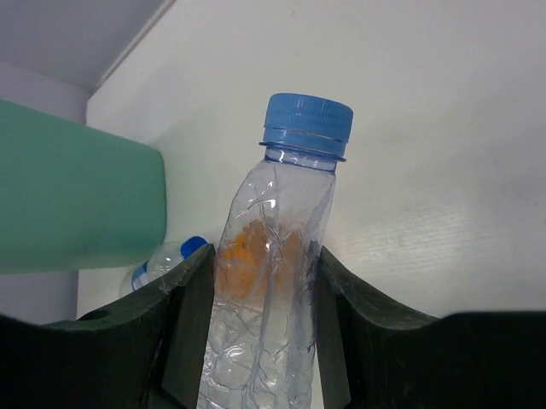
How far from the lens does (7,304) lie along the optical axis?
0.66 meters

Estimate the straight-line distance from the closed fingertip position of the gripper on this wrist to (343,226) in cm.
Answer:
15.3

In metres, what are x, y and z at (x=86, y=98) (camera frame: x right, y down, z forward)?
(-0.483, -0.280, 0.858)

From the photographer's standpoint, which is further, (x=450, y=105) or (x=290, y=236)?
(x=450, y=105)

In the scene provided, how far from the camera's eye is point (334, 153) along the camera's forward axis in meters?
0.12

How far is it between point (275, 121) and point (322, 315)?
0.219 ft

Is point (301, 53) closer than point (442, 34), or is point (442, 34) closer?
point (442, 34)

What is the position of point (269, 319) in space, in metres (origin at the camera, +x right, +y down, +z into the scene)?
(-0.002, 0.041, 0.123)

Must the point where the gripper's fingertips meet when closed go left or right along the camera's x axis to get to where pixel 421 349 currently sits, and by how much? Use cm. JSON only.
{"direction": "right", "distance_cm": 2.4}

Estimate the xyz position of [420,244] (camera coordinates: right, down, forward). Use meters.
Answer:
(0.105, 0.027, 0.243)

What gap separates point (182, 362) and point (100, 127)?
75.8 centimetres

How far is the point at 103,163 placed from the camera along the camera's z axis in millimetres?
449

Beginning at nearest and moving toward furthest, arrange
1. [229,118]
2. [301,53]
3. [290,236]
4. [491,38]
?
[290,236]
[491,38]
[301,53]
[229,118]

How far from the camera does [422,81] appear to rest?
10.09 inches

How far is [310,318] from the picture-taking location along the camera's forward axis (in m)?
0.13

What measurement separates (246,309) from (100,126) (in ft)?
2.43

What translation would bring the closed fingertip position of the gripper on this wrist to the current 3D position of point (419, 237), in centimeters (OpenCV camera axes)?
(11.0, 0.3, 9.5)

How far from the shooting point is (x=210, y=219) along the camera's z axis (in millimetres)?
416

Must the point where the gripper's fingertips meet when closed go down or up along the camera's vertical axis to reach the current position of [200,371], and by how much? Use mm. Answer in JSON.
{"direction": "down", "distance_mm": 37}

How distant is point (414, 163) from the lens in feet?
0.83

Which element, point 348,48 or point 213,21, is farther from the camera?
point 213,21

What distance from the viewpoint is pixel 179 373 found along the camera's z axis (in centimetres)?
9.2

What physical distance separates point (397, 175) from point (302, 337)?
0.18 meters

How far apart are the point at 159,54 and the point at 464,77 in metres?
0.50

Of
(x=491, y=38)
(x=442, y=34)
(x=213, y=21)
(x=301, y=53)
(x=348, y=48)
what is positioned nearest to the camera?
(x=491, y=38)

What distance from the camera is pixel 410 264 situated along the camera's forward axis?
0.25 metres
